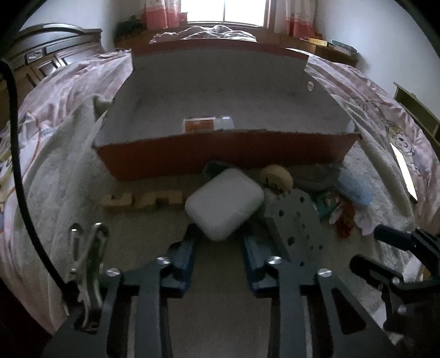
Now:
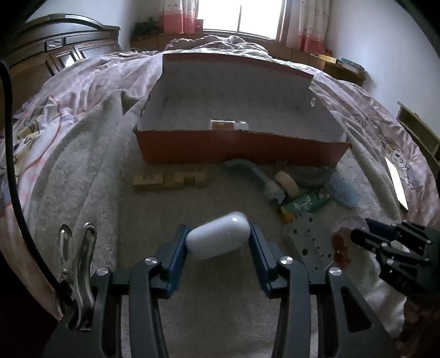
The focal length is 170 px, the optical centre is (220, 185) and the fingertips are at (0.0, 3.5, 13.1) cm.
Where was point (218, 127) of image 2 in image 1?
[193, 129]
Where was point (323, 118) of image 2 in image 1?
[324, 104]
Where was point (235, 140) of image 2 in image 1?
[216, 143]
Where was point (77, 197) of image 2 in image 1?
[50, 229]
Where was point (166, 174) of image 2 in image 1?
[136, 194]
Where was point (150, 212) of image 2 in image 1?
[124, 237]
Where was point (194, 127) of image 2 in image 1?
[166, 132]
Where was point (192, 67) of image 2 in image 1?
[167, 59]
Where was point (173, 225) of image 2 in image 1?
[151, 251]
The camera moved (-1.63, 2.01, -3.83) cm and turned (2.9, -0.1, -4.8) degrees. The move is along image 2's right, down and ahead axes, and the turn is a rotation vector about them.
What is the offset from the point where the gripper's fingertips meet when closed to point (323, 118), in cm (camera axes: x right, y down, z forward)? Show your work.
In image 1: (324, 104)
Lens distortion: too large to triangulate
Depth by eye ≈ 24.5 cm
Right of the camera ≈ 18.5 cm
Down from the camera ≈ -11.9 cm
Offset = (right, down, depth) − fingertips = (18.5, -11.9, 24.5) − (0.0, 3.5, 13.1) = (18.5, -15.4, 11.4) cm
Between the fingers? no
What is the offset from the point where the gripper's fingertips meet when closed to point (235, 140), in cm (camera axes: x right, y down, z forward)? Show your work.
In image 1: (216, 143)
Lens distortion: small
Corrected for the turn = (216, 143) rotated by (-2.9, 0.1, 4.8) degrees = (219, 152)
Shift in x = 219 − 235 = -16 px
Pixels from centre = 219 − 220 = -1 px
Depth = (focal length × move right − pixels from centre × move ahead) ÷ shift = (170 × (-1.63) − (-1) × (-3.83)) ÷ (-16) = (-277.1 − 3.83) ÷ (-16) = -280.93 ÷ (-16) = 17.6 cm
Right of the camera = (x − centre x) × depth ÷ focal length = (235 − 220) × 17.6 ÷ 170 = 1.6 cm
Down from the camera = (y − centre y) × depth ÷ focal length = (140 − 185) × 17.6 ÷ 170 = -4.7 cm
Offset = (right, down, depth) − fingertips = (1.6, -4.7, 17.6) − (0.0, 3.5, 13.1) = (1.6, -8.2, 4.5) cm
Between the fingers? no
